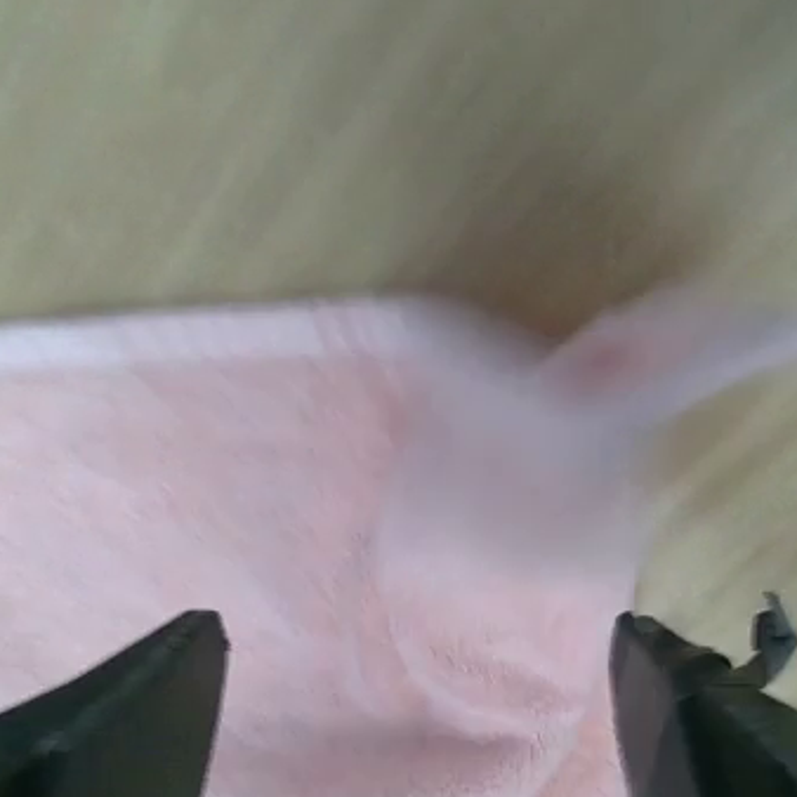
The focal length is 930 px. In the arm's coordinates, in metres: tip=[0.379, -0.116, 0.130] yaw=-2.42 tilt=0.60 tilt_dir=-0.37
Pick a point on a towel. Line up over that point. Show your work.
Towel: at (392, 482)
Where the gripper would land: (540, 458)
Offset right in the image ≈ -0.042 m
Offset up in the image ≈ -0.010 m
Image right, in the arm's axes = (cos(yaw), sin(yaw)) = (cos(-2.42), sin(-2.42)) = (-0.751, -0.661)
Image up, in the arm's axes = (-sin(yaw), cos(yaw)) = (0.661, -0.751)
Move = offset right × image right + offset up × image up = -0.042 × (-0.751, -0.661) + (-0.010) × (0.661, -0.751) = (0.025, 0.035) m
Target = tip + move = (0.379, -0.116) + (0.025, 0.035) = (0.404, -0.081) m
Length of the move = √(0.025² + 0.035²) = 0.043 m
Already lined up (within 0.02 m)? 0.043 ≥ 0.02, so no
